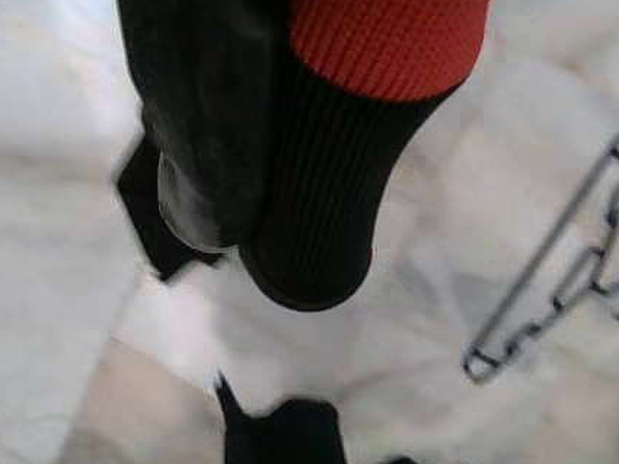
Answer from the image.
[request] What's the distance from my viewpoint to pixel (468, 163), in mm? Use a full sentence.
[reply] The distance between the lens and pixel (468, 163) is 710mm.
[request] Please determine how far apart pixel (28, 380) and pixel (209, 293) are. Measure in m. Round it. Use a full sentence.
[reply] The segment joining pixel (28, 380) and pixel (209, 293) has a length of 0.25m.
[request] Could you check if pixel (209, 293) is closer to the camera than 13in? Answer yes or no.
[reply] No
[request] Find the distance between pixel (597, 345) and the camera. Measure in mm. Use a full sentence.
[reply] Seen from the camera, pixel (597, 345) lies at a depth of 824mm.
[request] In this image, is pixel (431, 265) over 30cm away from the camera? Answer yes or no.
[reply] Yes
